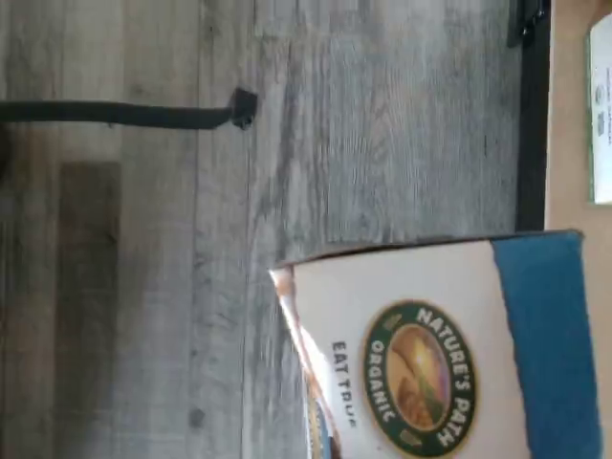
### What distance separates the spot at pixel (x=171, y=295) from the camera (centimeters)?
50.8 centimeters from the camera.

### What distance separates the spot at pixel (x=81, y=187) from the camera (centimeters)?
51.6 centimeters from the camera.

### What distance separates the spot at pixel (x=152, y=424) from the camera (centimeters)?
50.5 centimeters from the camera.

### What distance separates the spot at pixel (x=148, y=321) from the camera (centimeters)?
50.8 centimeters from the camera.

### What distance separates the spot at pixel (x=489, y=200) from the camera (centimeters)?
50.3 centimeters from the camera.

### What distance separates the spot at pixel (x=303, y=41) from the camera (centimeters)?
51.4 centimeters from the camera.

